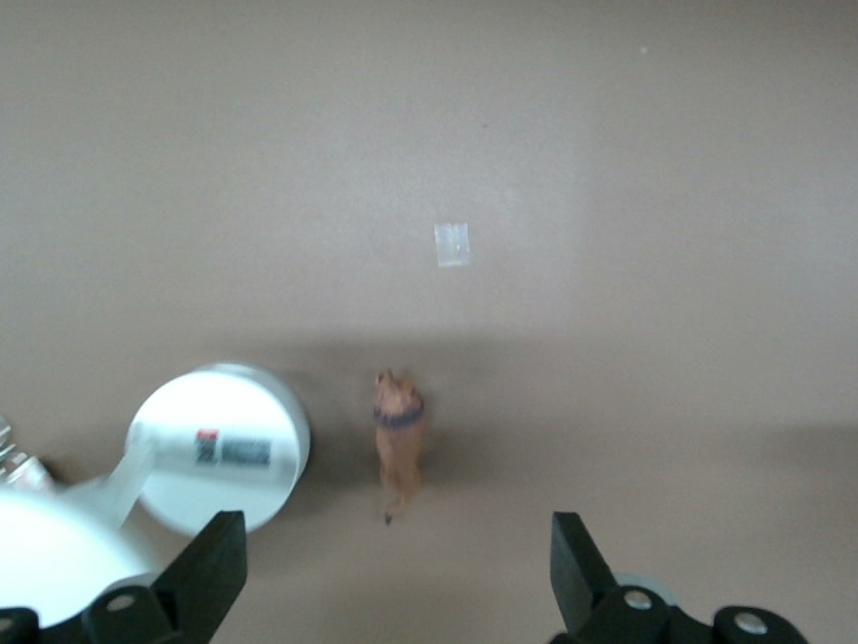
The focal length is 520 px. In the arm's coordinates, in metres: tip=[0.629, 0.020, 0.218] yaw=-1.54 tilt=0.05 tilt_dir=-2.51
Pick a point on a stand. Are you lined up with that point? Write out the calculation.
Stand: at (221, 446)
Going straight down, the gripper lands at: (409, 393)
Gap right in the picture ≈ -0.133 m
Gap up in the picture ≈ -0.045 m
Picture right, in the arm's axes = (cos(yaw), sin(yaw)) = (cos(-1.54), sin(-1.54)) = (0.031, -1.000)
Picture up, in the arm's axes = (-sin(yaw), cos(yaw)) = (1.000, 0.031)
Move = gap right × picture right + gap up × picture up = -0.133 × (0.031, -1.000) + (-0.045) × (1.000, 0.031) = (-0.049, 0.132) m
Target = tip + move = (0.629, 0.020) + (-0.049, 0.132) = (0.580, 0.152) m
Distance to move = √((-0.049)² + 0.132²) = 0.141 m
Lined up (within 0.02 m)? 0.141 ≥ 0.02, so no
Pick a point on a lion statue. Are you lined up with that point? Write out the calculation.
Lion statue: at (398, 446)
Going straight down, the gripper lands at: (409, 393)
Gap right in the picture ≈ -0.008 m
Gap up in the picture ≈ -0.040 m
Picture right, in the arm's axes = (cos(yaw), sin(yaw)) = (cos(-1.54), sin(-1.54)) = (0.031, -1.000)
Picture up, in the arm's axes = (-sin(yaw), cos(yaw)) = (1.000, 0.031)
Move = gap right × picture right + gap up × picture up = -0.008 × (0.031, -1.000) + (-0.040) × (1.000, 0.031) = (-0.040, 0.007) m
Target = tip + move = (0.629, 0.020) + (-0.040, 0.007) = (0.589, 0.027) m
Distance to move = √((-0.040)² + 0.007²) = 0.041 m
Lined up (within 0.02 m)? 0.041 ≥ 0.02, so no
